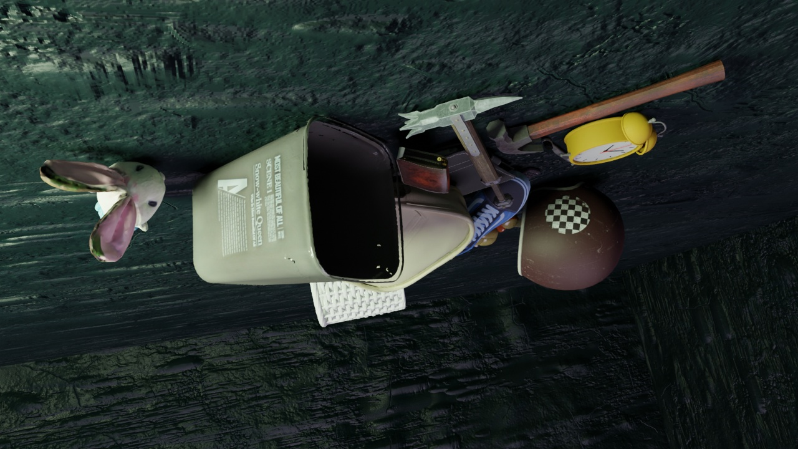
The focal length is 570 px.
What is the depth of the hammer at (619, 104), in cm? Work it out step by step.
Edge pixels: (493, 141), (724, 78)
Real size across the view ≈ 32.8 cm
Apparent size = √((724 - 493)² + (141 - 78)²) = 239 px
Distance = focal length × real size / apparent size = 570 × 32.8 / 239 = 78.2 cm
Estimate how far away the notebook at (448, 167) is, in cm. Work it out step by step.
Edge pixels: (398, 168), (514, 176)
Real size across the view ≈ 19.0 cm
Apparent size = √((514 - 398)² + (176 - 168)²) = 116 px
Distance = focal length × real size / apparent size = 570 × 19.0 / 116 = 93.4 cm
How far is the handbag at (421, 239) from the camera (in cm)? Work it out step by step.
Edge pixels: (452, 187), (390, 291)
Real size across the view ≈ 20.5 cm
Apparent size = √((452 - 390)² + (291 - 187)²) = 121 px
Distance = focal length × real size / apparent size = 570 × 20.5 / 121 = 96.6 cm
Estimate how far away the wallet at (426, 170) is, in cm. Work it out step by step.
Edge pixels: (397, 165), (449, 176)
Real size across the view ≈ 7.5 cm
Apparent size = √((449 - 397)² + (176 - 165)²) = 53 px
Distance = focal length × real size / apparent size = 570 × 7.5 / 53 = 80.7 cm
